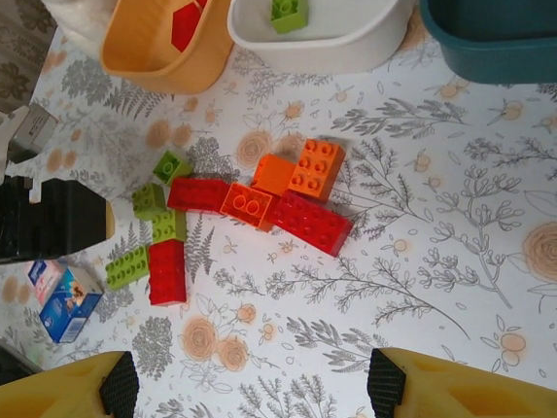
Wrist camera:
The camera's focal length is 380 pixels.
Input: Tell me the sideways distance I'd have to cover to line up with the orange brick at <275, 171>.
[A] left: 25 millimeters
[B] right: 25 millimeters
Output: [B]
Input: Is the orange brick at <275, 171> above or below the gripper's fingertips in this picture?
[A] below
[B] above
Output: [B]
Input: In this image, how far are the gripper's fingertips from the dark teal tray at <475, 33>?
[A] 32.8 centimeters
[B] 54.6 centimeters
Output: [A]
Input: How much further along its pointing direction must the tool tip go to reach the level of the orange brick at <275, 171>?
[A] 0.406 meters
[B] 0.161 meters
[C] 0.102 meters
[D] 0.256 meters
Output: [D]
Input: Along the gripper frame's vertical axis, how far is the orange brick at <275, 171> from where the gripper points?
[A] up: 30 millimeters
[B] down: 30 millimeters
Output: [B]
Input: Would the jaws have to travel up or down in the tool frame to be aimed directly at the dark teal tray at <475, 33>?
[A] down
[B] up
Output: [B]
